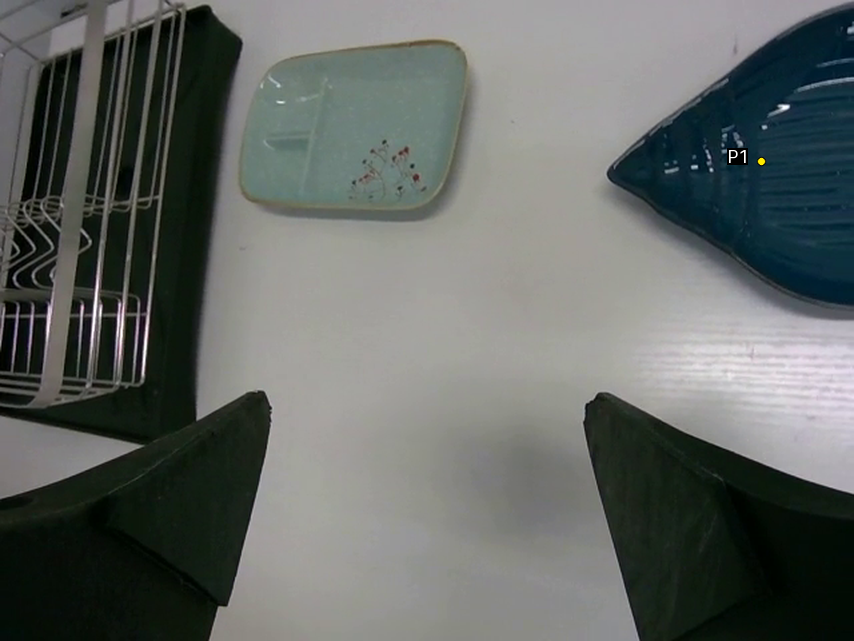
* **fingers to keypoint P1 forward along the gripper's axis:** 0.176 m
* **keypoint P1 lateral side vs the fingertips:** right
